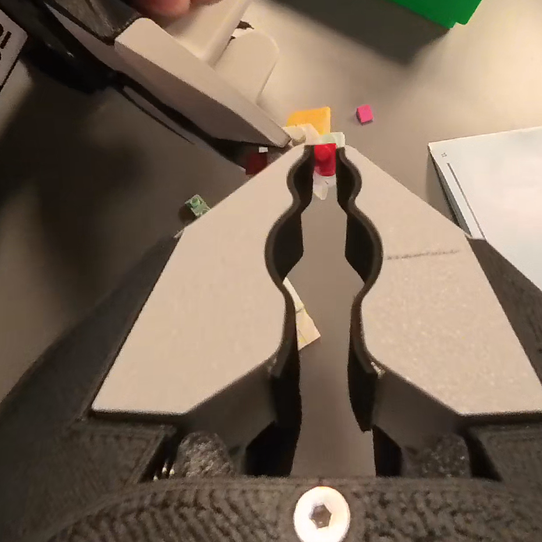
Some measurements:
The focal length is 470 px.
Looking at this photo, what's the depth of the pink stud @ (363, 114)? Approximately 264mm.
Which of the two, the spot at pixel (355, 215) or the spot at pixel (212, 192), is further from the camera? The spot at pixel (212, 192).
Taking the spot at pixel (382, 338) as the closer one, how much farther is the spot at pixel (298, 69)? Approximately 200mm.
What's the depth to the spot at pixel (31, 171)? Approximately 261mm.
What's the depth to the spot at pixel (62, 202)? Approximately 257mm.
